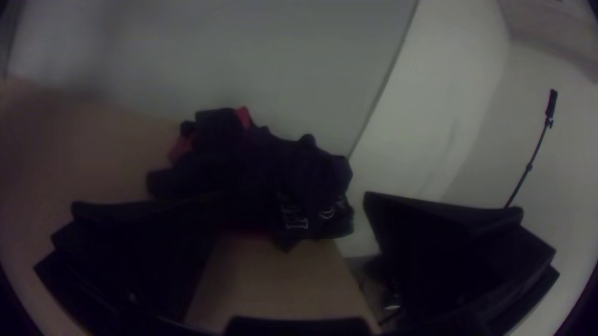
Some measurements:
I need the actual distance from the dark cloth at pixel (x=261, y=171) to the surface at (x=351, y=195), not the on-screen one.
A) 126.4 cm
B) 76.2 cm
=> B
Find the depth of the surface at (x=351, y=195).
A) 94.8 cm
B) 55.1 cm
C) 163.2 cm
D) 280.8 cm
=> A
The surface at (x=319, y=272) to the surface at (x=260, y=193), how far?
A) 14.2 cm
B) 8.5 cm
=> A
